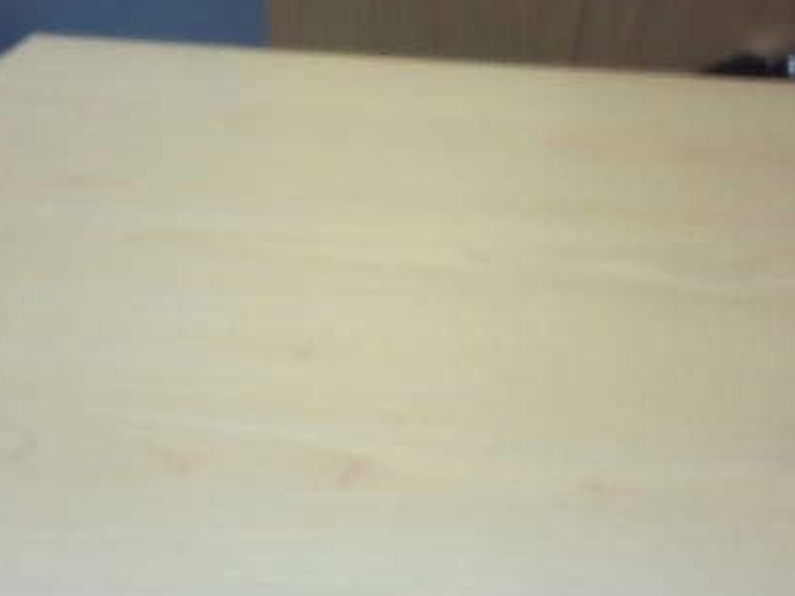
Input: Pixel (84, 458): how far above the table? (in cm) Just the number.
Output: 0.0
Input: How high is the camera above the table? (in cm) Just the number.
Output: 23.3
